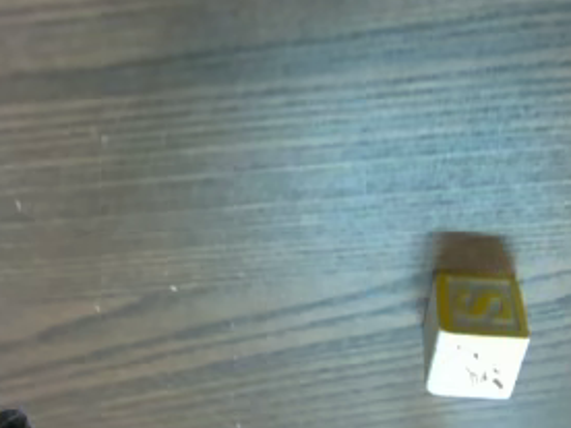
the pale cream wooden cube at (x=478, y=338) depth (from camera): 214 mm
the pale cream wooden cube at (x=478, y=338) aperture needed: 33 mm
